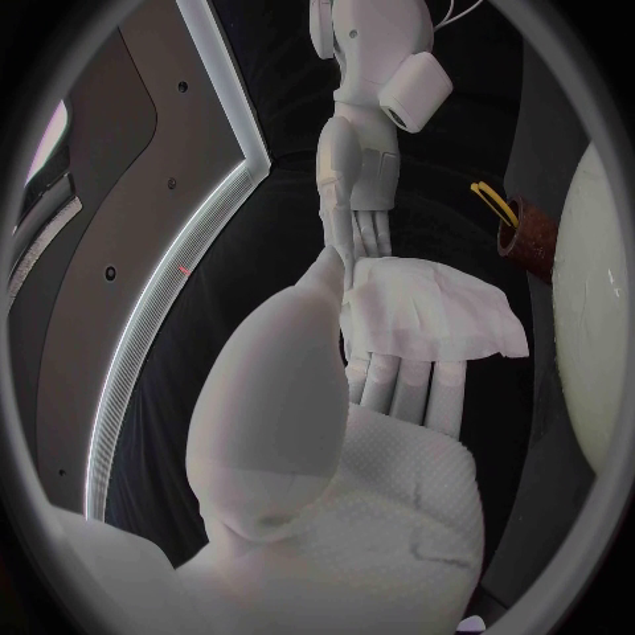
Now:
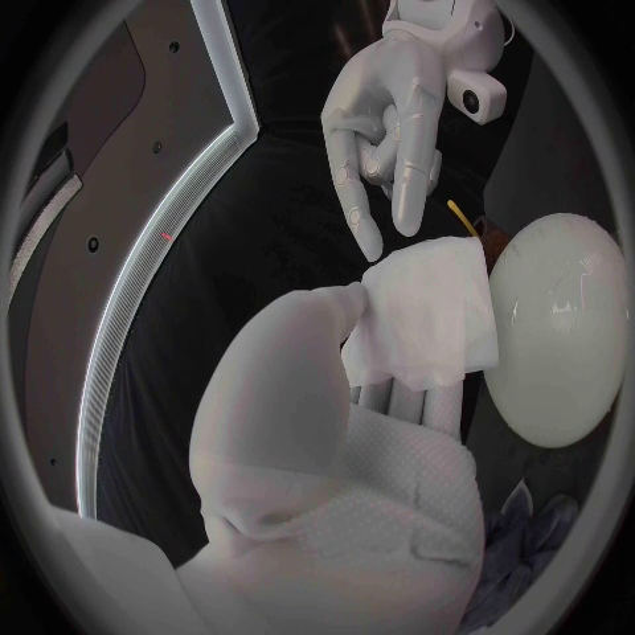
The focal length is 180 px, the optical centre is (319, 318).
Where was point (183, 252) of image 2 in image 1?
[198, 284]
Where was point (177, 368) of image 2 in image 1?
[188, 400]
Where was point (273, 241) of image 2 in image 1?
[285, 270]
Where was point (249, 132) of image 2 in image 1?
[261, 168]
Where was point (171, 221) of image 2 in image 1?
[187, 255]
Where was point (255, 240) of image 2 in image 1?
[268, 270]
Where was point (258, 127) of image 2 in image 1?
[270, 162]
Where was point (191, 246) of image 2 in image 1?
[206, 279]
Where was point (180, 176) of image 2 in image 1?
[195, 211]
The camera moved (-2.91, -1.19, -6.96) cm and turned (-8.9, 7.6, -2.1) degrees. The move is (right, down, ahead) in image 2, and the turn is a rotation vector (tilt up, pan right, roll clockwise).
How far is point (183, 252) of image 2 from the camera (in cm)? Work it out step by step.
Same point in image 1: (198, 284)
Lens distortion: too large to triangulate
Depth by eye ≈ 91.1 cm
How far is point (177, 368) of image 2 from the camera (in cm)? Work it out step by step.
Same point in image 1: (188, 400)
Lens distortion: too large to triangulate
Depth by eye ≈ 71.0 cm
